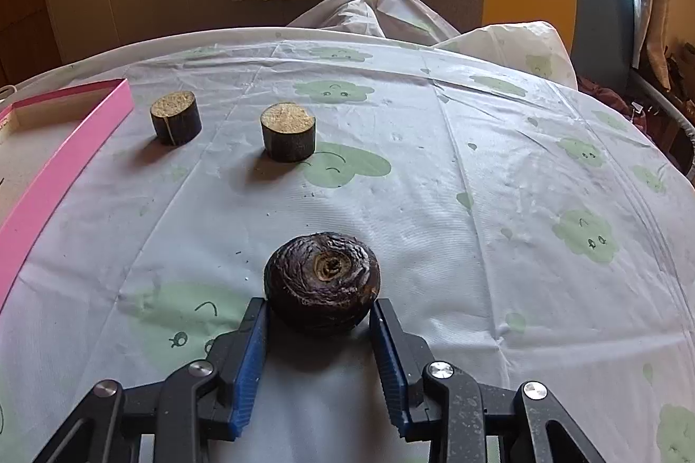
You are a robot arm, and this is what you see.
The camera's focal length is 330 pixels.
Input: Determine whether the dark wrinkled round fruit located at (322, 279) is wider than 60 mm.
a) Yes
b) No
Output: b)
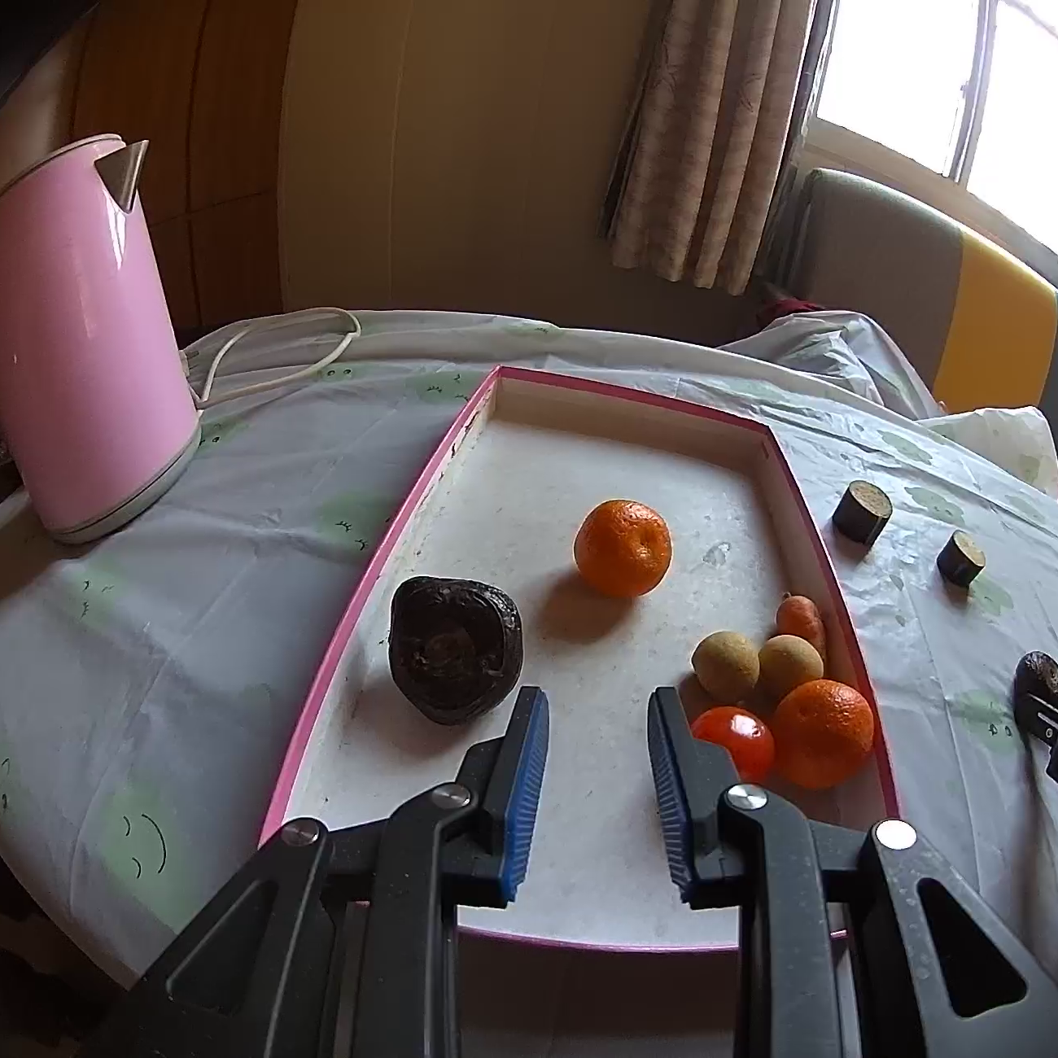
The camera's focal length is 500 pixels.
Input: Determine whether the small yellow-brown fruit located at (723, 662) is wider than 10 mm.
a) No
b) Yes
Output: b)
